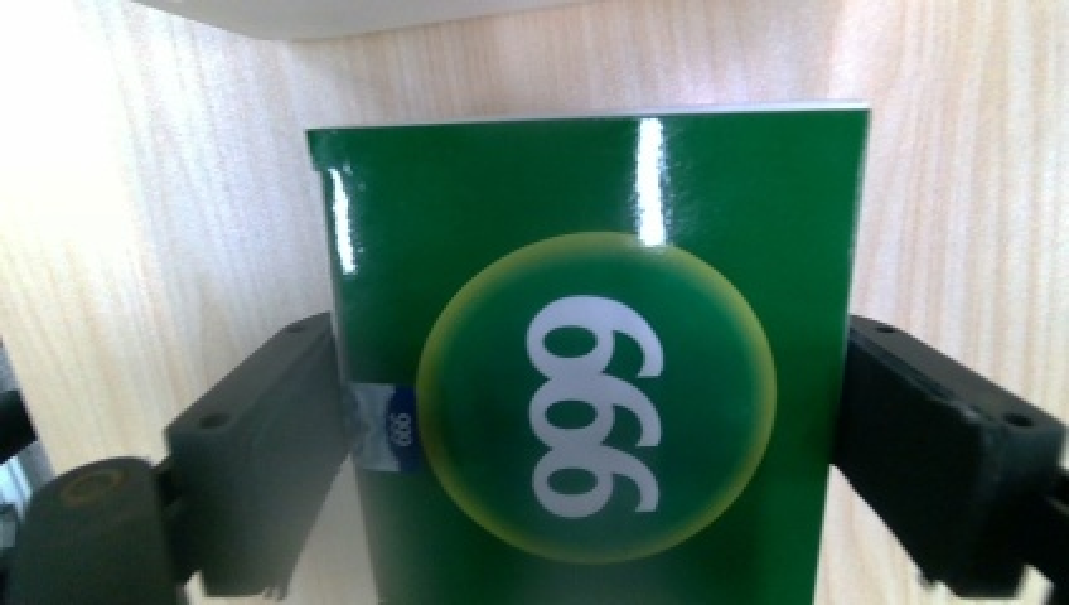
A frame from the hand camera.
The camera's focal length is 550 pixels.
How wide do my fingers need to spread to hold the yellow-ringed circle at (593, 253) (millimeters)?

I'd put it at 52 millimeters.

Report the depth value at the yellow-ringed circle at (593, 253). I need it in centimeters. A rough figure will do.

It's roughly 7 centimeters from the lens.

